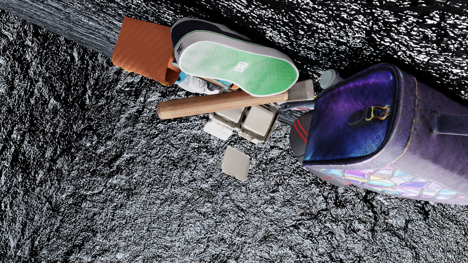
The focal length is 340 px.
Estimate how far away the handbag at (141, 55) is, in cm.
70.9
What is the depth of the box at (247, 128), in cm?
76.5
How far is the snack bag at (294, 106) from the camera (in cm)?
92.1
